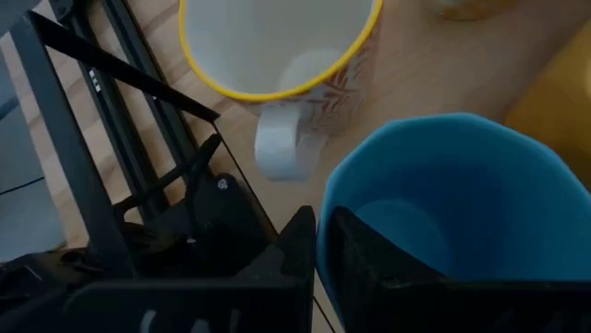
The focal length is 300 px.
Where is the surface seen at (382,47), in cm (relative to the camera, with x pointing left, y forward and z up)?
(-5.9, 20.8, 8.5)

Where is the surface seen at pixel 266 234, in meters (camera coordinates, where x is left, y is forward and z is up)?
(0.024, 0.229, -0.050)

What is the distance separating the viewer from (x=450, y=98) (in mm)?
196

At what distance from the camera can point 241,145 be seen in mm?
234

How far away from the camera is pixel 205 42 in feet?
0.436

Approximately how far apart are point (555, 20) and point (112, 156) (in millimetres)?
387

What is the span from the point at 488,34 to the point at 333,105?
0.138m

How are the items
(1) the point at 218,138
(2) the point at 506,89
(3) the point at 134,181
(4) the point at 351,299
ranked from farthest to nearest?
(3) the point at 134,181, (1) the point at 218,138, (2) the point at 506,89, (4) the point at 351,299

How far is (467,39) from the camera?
0.643 feet

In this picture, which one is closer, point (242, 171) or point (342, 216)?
point (342, 216)

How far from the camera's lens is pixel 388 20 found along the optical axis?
209 millimetres

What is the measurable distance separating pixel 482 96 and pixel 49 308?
242 millimetres

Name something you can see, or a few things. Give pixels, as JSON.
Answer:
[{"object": "yellow-rimmed mug", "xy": [276, 55]}, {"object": "blue mug", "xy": [443, 203]}]

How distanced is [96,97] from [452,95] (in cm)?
34.3

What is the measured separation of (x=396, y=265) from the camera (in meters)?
0.064

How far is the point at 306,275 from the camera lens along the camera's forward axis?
0.198ft

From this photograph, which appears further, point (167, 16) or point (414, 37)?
point (167, 16)

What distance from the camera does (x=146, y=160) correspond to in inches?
11.74
